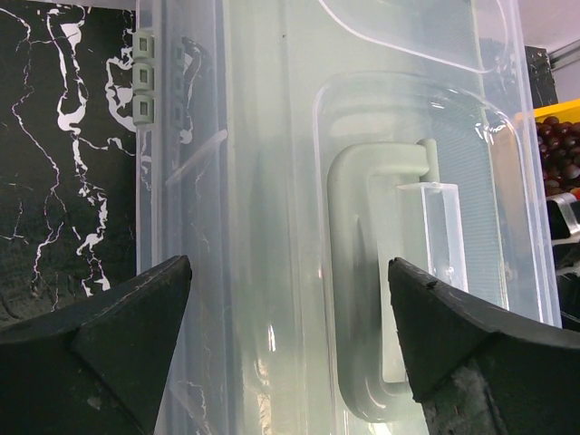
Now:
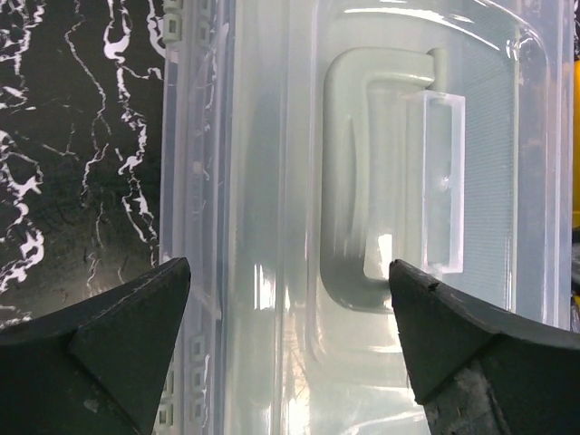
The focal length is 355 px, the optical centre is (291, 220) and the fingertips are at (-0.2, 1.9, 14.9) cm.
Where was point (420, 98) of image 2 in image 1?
[417, 190]
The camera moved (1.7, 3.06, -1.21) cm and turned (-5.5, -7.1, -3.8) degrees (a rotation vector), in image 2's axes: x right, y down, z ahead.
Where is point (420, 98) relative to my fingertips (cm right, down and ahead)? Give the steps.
Match in image 1: (417, 190)
Lens distortion: small
Without the rotation = (417, 190) rotated by (5.5, 7.1, 3.8) degrees = (474, 163)
Parallax in y = 163 − 98 = 65 px
Pixels from centre = 163 − 220 = -57 px
Depth = (focal length × move down − pixels from centre × move ahead) ÷ parallax = (355 × 3.06 − (-57) × (-1.21)) ÷ 65 = (1086.3 − 68.97) ÷ 65 = 1017.33 ÷ 65 = 15.7 cm
Right of the camera = (x − centre x) × depth ÷ focal length = (420 − 291) × 15.7 ÷ 355 = 5.7 cm
Down from the camera = (y − centre y) × depth ÷ focal length = (98 − 220) × 15.7 ÷ 355 = -5.4 cm
From the fingertips = (right, down, depth) − fingertips = (5.7, -5.4, 15.7) − (-0.2, 1.9, 14.9) = (5.9, -7.3, 0.8) cm
Is that point where the fingertips would close? no
